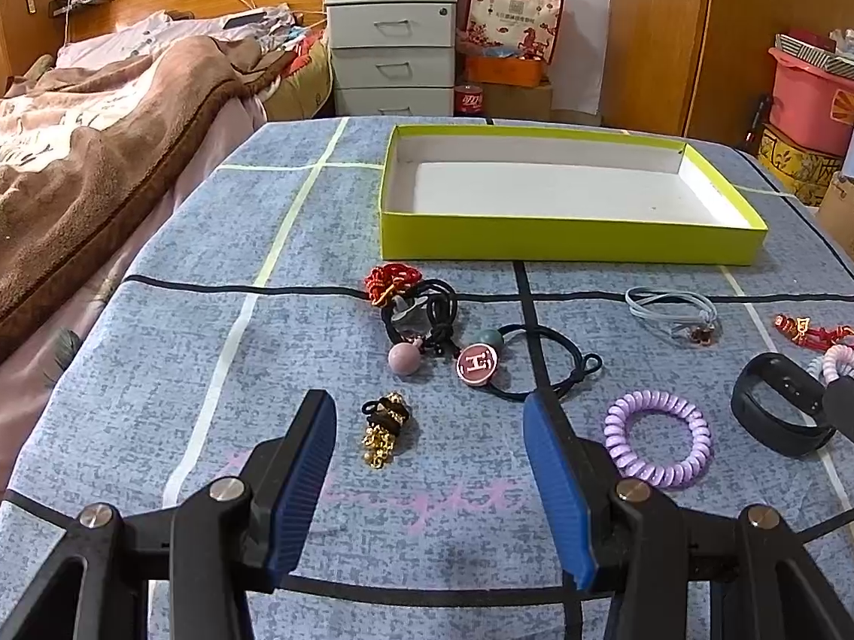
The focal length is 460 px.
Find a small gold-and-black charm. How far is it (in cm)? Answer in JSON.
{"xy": [387, 429], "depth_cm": 18.3}
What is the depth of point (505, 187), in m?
0.356
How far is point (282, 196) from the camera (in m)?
0.342
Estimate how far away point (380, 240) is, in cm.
27.6
